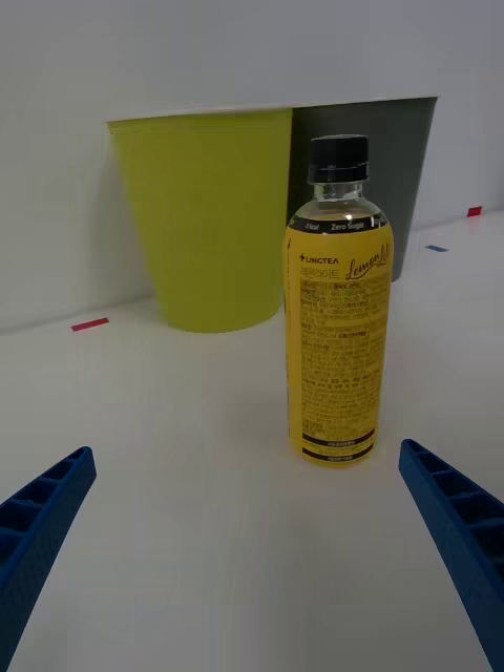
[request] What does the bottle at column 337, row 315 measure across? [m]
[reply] 0.060 m
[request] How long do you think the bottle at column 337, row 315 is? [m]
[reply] 0.202 m
